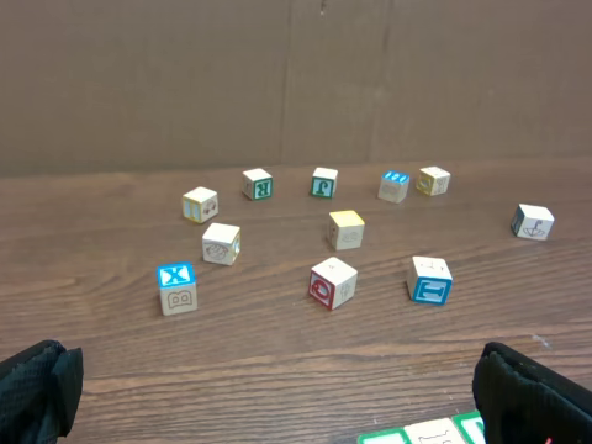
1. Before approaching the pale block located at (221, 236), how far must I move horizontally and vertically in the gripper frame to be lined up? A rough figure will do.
left: 0.04 meters, down: 0.11 meters
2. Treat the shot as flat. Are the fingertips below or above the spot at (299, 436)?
above
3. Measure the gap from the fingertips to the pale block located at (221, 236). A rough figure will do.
about 0.30 meters
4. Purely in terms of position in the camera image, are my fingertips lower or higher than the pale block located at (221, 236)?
lower
